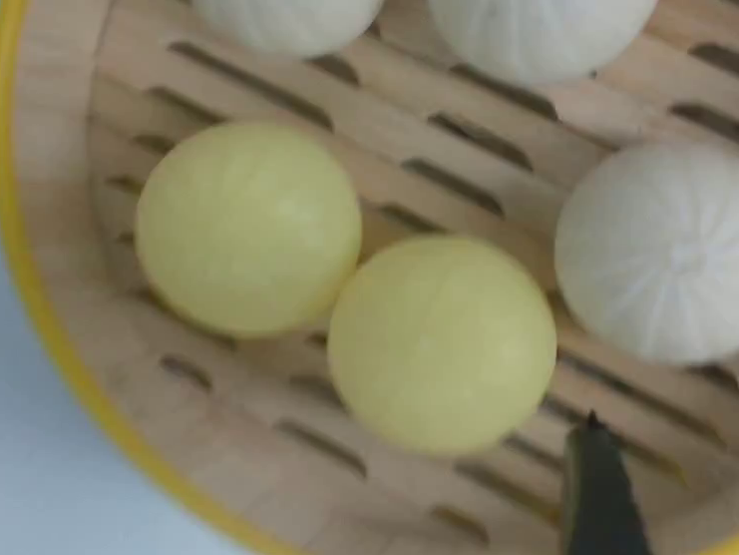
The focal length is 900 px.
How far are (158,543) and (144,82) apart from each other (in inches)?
6.31

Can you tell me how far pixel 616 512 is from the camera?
9.3cm

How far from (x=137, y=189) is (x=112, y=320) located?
0.038 m

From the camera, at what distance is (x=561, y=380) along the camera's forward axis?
0.238m

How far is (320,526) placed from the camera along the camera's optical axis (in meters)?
0.250

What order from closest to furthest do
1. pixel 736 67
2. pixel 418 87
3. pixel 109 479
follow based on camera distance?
pixel 736 67, pixel 418 87, pixel 109 479

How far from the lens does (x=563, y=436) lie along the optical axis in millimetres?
240

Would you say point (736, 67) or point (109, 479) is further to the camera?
point (109, 479)

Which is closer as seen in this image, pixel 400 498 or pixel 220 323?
pixel 220 323

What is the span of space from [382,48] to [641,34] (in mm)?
66

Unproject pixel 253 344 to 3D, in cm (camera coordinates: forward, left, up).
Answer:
(26.2, 3.3, -1.9)

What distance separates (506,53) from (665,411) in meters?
0.101

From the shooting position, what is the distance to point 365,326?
216 mm

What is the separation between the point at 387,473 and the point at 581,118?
0.111 meters

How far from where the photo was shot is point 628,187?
7.78 inches

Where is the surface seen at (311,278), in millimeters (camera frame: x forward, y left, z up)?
(226, 14, 0)

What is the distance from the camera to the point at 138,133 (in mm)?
257

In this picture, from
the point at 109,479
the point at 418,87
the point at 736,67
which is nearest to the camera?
the point at 736,67

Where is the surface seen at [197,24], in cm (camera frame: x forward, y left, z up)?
(24.6, 4.6, 6.8)

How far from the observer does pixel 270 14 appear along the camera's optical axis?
0.215 meters

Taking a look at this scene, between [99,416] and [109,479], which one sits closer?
[99,416]

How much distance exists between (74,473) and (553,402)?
17.9 centimetres

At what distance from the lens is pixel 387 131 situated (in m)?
0.242
